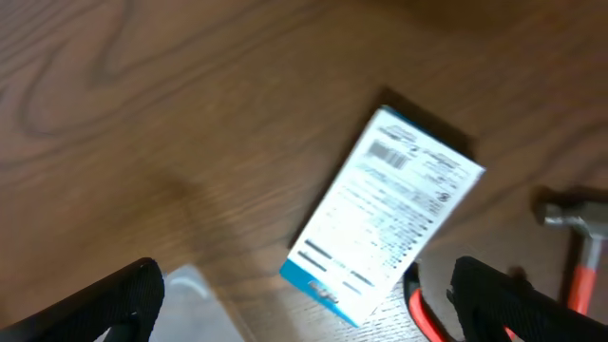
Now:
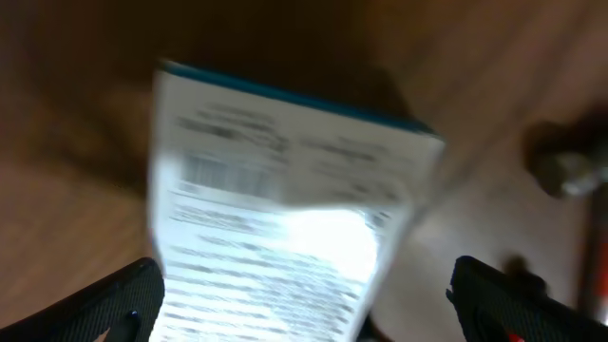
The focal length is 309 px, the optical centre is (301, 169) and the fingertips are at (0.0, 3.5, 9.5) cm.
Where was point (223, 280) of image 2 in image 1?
[361, 204]
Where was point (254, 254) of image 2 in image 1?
[381, 196]
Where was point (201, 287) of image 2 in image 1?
[350, 204]
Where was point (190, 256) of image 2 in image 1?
[353, 186]
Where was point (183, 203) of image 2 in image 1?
[363, 161]
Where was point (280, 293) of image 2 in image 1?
[384, 221]
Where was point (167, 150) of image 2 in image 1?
[368, 137]
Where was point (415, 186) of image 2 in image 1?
[467, 185]
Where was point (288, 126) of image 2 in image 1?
[421, 142]
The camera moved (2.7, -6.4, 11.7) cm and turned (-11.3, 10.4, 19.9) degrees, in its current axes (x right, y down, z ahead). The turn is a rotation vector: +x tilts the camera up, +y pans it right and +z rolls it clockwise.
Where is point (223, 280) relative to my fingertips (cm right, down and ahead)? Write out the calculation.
In image 1: (361, 204)
Lens distortion: small
With the camera's turn undone = (361, 204) rotated by (11.3, -10.4, -19.9) degrees = (303, 131)
Shift in y = 131 - 280 = -149 px
Pixels from centre = 131 - 169 = -38 px
Depth = (focal length · move down - pixels from centre · move ahead) / shift = (309 · (-6.4) - (-38) · 11.7) / (-149) = (-1977.6 - (-444.6)) / (-149) = -1533 / (-149) = 10.3 cm
Right of the camera = (x - centre x) · depth / focal length = (223 - 301) · 10.3 / 309 = -2.6 cm
Down from the camera = (y - centre y) · depth / focal length = (280 - 169) · 10.3 / 309 = 3.7 cm
Offset = (right, down, depth) - fingertips = (-2.6, 3.7, 10.3) - (0.0, 3.5, 9.5) = (-2.6, 0.2, 0.8) cm
Is that point where the fingertips would close? maybe
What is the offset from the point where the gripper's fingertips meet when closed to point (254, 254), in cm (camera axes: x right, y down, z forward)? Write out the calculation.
In image 1: (381, 196)
Lens distortion: small
With the camera's turn undone = (381, 196) rotated by (11.3, -10.4, -19.9) degrees = (318, 117)
Shift in y = 117 - 254 = -137 px
Pixels from centre = 117 - 169 = -52 px
Depth = (focal length · move down - pixels from centre · move ahead) / shift = (309 · (-6.4) - (-52) · 11.7) / (-137) = (-1977.6 - (-608.4)) / (-137) = -1369.2 / (-137) = 10.0 cm
Right of the camera = (x - centre x) · depth / focal length = (254 - 301) · 10.0 / 309 = -1.5 cm
Down from the camera = (y - centre y) · depth / focal length = (254 - 169) · 10.0 / 309 = 2.8 cm
Offset = (right, down, depth) - fingertips = (-1.5, 2.8, 10.0) - (0.0, 3.5, 9.5) = (-1.5, -0.7, 0.5) cm
Is that point where the fingertips would close? maybe
